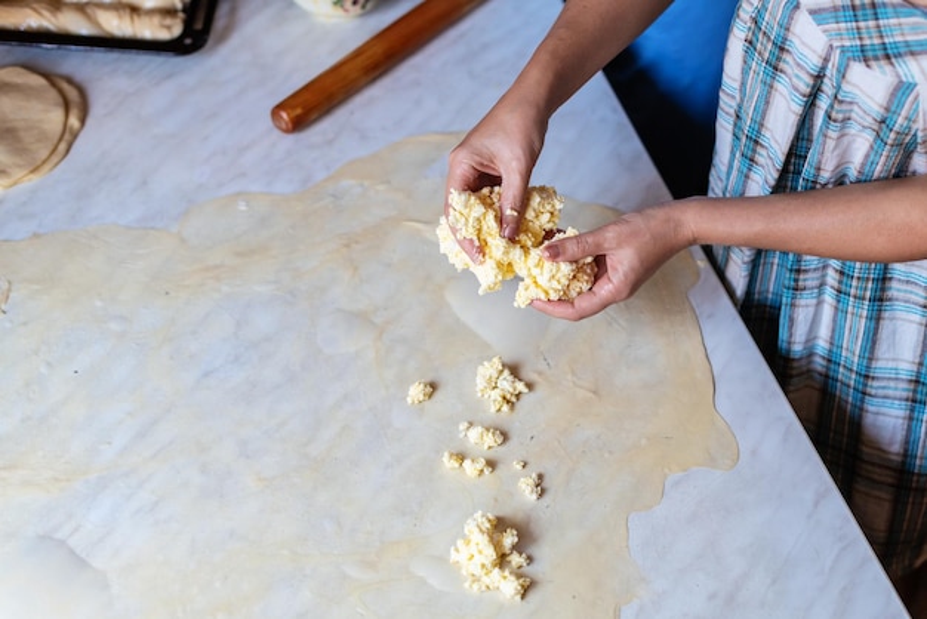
1. Can you tell me whether pixel (319, 464) or pixel (52, 179) is closer to the camera?
Pixel (319, 464) is closer to the camera.
2. Which lies at a shorter distance from the camera: the scattered crumb near (490, 557) or pixel (302, 293)?
Pretty sure it's the scattered crumb near (490, 557).
3. Please report the distance between the lens and pixel (22, 422).
Around 1176 mm.
